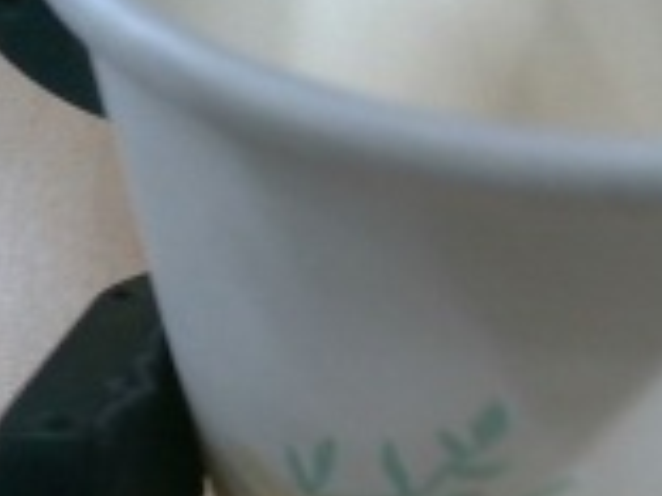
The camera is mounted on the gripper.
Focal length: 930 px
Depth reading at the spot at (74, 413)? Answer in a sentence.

The range from the camera to the spot at (74, 413) is 2.8 inches.

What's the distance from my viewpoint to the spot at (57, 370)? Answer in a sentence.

The spot at (57, 370) has a depth from the camera of 3.1 inches.

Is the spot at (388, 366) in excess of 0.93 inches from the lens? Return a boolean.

True

